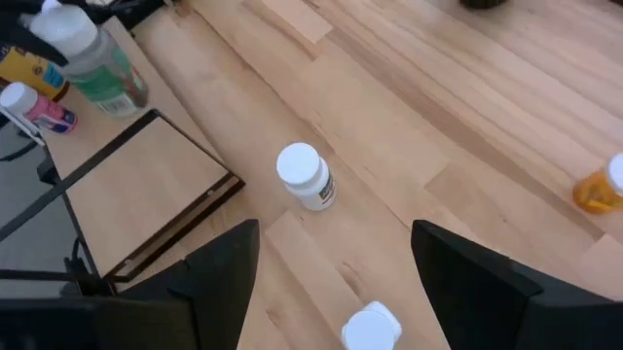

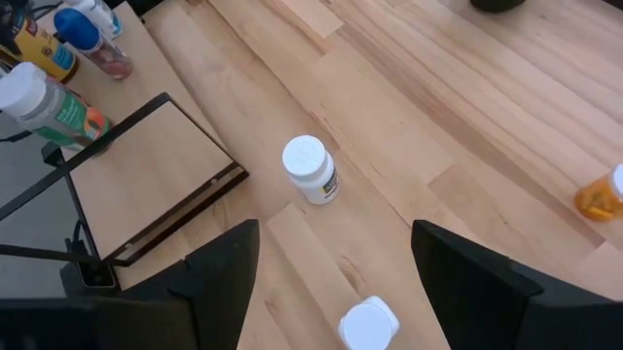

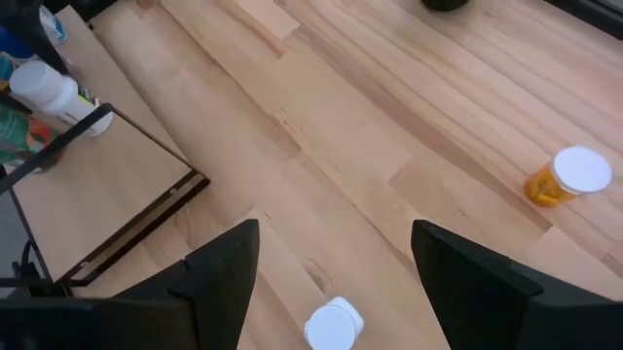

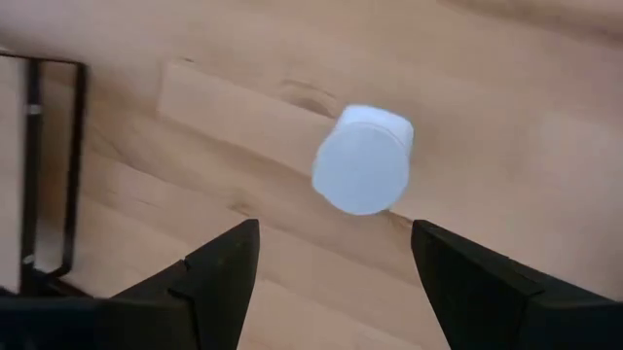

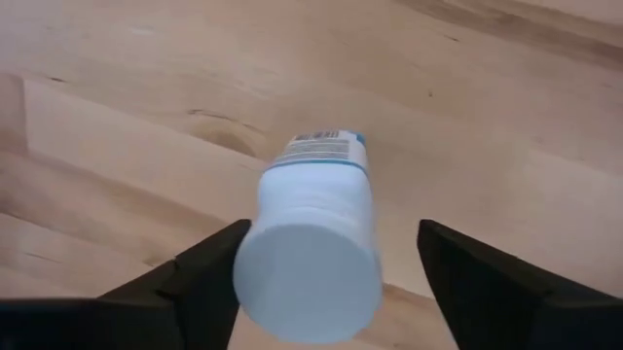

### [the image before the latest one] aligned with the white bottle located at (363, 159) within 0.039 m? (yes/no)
Yes.

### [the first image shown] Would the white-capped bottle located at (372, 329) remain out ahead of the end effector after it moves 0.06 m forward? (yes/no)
Yes.

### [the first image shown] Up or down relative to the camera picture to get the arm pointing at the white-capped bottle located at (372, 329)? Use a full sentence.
In my own camera frame, to point at the white-capped bottle located at (372, 329) I have to go down.

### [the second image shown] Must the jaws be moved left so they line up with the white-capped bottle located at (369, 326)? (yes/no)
No.

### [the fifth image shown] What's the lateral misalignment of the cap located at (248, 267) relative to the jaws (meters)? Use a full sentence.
Measured left/right from the fingertips, the cap located at (248, 267) sits 0.026 m to the left.

